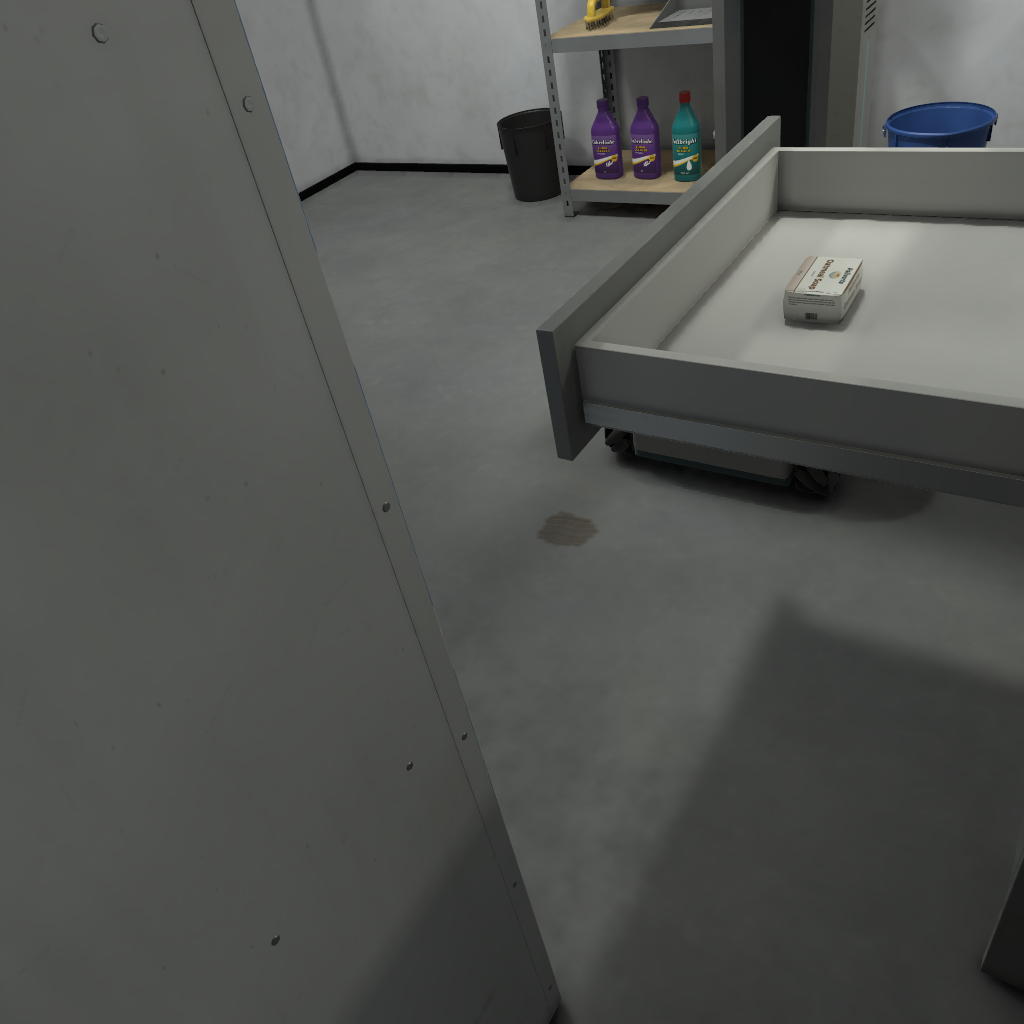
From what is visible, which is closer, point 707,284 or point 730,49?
point 707,284

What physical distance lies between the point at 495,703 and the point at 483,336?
129.8 centimetres

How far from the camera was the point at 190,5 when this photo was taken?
0.350 metres

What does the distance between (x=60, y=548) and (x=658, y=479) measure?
147.5 centimetres

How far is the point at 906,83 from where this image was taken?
8.383ft

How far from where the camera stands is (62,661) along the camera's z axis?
367 mm

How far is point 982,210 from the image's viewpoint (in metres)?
1.009

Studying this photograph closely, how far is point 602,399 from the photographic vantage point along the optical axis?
804 millimetres

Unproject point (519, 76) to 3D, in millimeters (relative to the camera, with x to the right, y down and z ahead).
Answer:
(28, -1653, 3215)

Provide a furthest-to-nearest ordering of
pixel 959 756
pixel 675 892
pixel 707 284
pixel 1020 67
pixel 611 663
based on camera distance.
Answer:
pixel 1020 67 → pixel 611 663 → pixel 959 756 → pixel 675 892 → pixel 707 284

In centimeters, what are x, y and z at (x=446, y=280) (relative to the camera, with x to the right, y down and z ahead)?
(-21.2, -74.9, 273.9)

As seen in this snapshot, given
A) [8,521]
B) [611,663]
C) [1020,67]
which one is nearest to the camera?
[8,521]

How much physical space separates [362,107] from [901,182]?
319.7 centimetres

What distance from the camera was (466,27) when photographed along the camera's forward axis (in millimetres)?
3209

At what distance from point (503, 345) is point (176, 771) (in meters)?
1.982

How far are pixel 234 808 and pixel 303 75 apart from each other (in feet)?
12.332

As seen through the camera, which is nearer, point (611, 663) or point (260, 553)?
point (260, 553)

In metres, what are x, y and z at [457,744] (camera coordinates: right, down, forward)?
(-0.043, 0.182, 0.665)

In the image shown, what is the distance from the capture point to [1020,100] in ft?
7.974

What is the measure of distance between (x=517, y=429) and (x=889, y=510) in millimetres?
825

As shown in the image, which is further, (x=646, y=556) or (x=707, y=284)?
(x=646, y=556)

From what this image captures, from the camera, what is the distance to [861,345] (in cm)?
84.3

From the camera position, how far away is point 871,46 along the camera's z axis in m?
1.507
